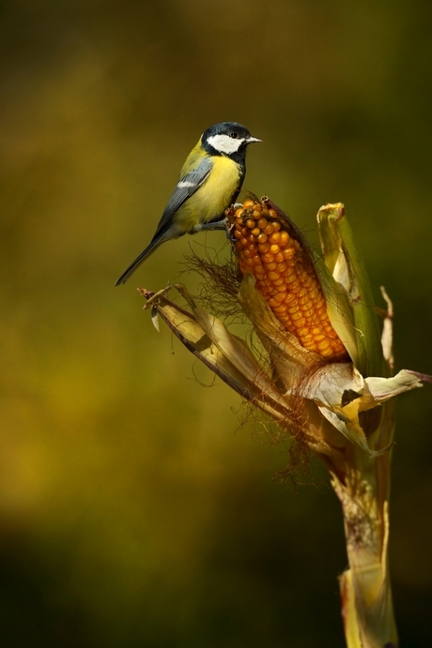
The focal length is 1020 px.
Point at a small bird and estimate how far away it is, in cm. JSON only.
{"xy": [203, 188], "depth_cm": 72.8}
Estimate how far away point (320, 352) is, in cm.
60.7
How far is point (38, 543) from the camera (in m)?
0.96
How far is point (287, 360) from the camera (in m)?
0.61
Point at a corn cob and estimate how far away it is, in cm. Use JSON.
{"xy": [284, 275], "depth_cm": 57.7}
